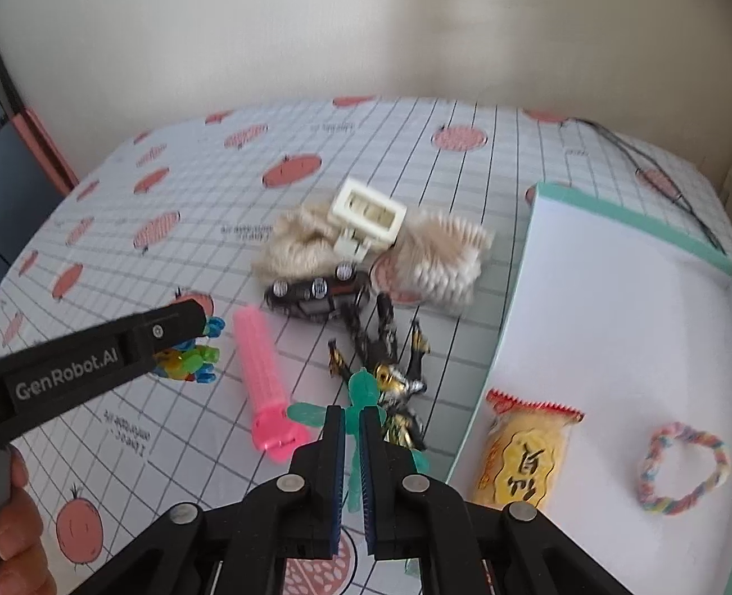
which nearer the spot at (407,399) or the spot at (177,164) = spot at (407,399)
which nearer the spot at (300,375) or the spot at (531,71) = spot at (300,375)
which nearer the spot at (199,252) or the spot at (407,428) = spot at (407,428)
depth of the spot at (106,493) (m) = 0.181
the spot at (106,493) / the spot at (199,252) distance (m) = 0.246
